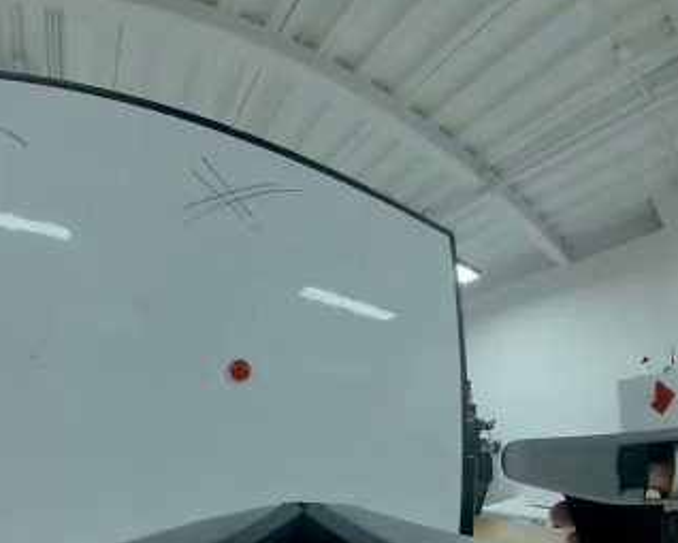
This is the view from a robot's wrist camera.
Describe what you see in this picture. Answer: A large whiteboard with a round red object and a few dark pen strokes on it fills much of the view, under a pale ribbed ceiling, with part of a room and a hand at the right.
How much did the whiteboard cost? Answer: The photo can't tell me what the whiteboard cost.
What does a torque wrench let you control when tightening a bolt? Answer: It lets you control how much turning force is applied to the bolt.
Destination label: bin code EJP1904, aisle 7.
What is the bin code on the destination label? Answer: EJP1904
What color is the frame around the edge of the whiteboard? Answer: Dark, close to black.
Let me know whether the point at (397, 154) is farther from the camera than 1 m. Answer: yes
